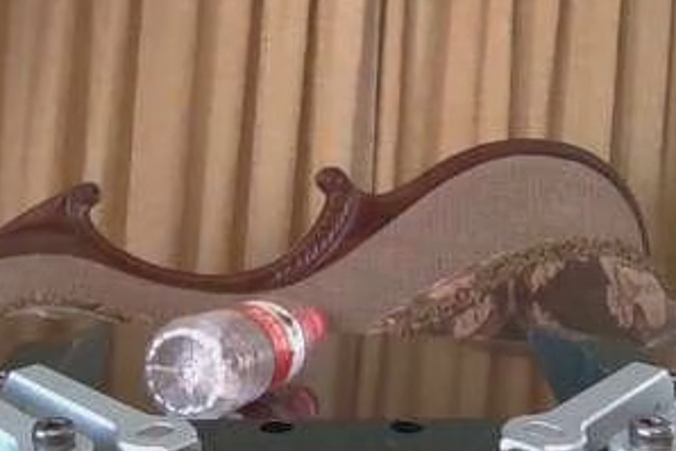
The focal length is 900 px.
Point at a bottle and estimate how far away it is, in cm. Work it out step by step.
Position in the image: (214, 361)
Edges: (224, 308), (249, 403)
Size in the image = √((249 - 224)² + (403 - 308)²) = 98 px
True size ≈ 5.8 cm
Distance from the camera = focal length · true size / size in the image = 900 · 5.8 / 98 = 53.3 cm
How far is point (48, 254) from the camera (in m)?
1.912
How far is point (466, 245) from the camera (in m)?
2.036
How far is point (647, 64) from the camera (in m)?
2.816
